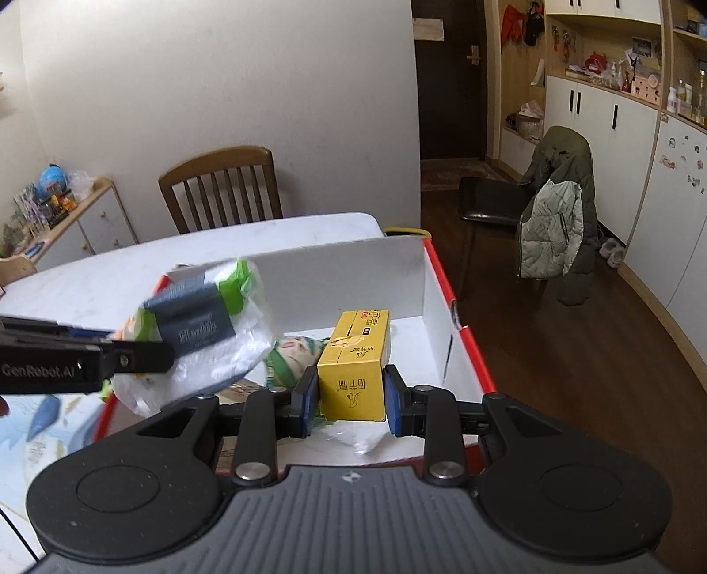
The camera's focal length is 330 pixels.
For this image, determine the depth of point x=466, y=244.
1249 mm

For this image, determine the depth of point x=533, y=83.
1744 mm

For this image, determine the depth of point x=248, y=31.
829 mm

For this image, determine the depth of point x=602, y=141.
1315 mm

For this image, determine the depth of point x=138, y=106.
917 mm

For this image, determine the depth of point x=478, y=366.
199 mm

